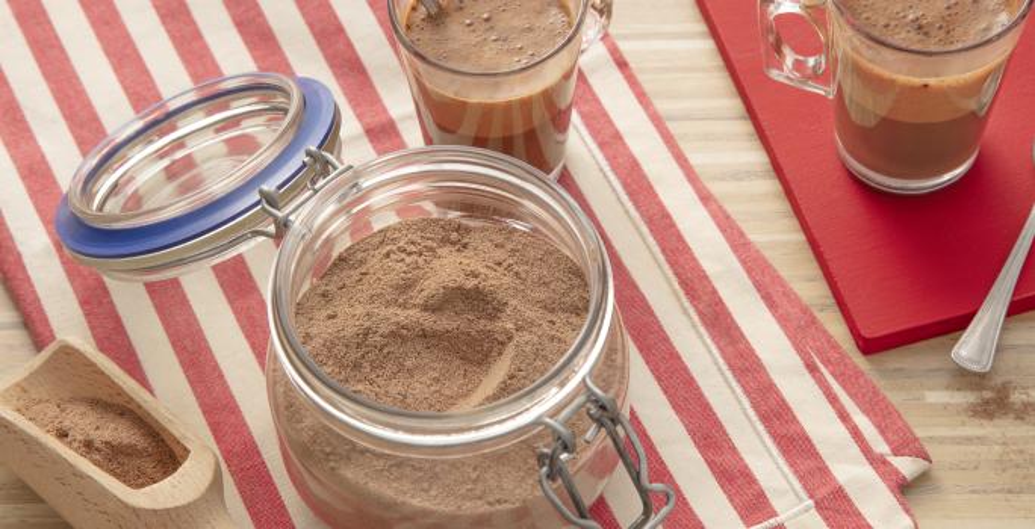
Q1. How wide does the glass jar rim located at (448,420) measure, in inches? Return JSON.
A1. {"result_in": 4.0}

Q2. what is distance of the blue rubber gasket located at (212,210) to the camera
[inches] Return JSON.
A2. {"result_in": 26.5}

Q3. how long is the thing, the blue rubber gasket located at (212,210)
[inches] Return JSON.
A3. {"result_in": 3.7}

Q4. Please identify which of the glass jar rim located at (448,420) and the jar lid located at (194,173) is nearest the camera. Return JSON.
A4. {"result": "glass jar rim"}

Q5. The jar lid located at (194,173) length, in inches? Return JSON.
A5. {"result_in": 4.1}

Q6. What's the distance to the metal clasp located at (313,185) from the camera position, in inches? Return JSON.
A6. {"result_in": 26.7}

